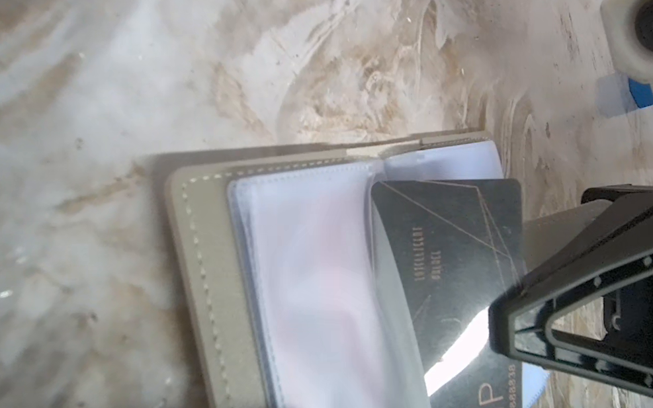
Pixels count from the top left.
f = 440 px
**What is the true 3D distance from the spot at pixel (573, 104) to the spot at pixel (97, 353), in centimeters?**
~32.8 cm

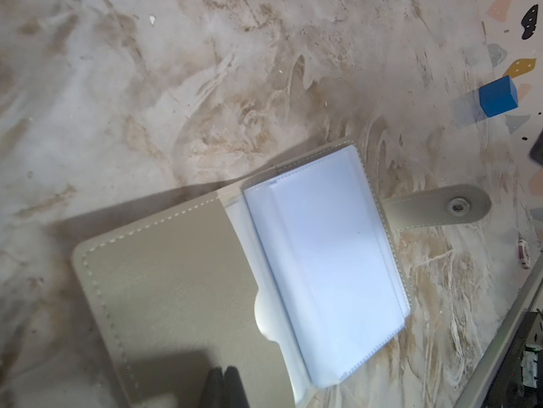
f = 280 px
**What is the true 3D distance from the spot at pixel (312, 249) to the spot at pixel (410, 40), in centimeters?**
~26.6 cm

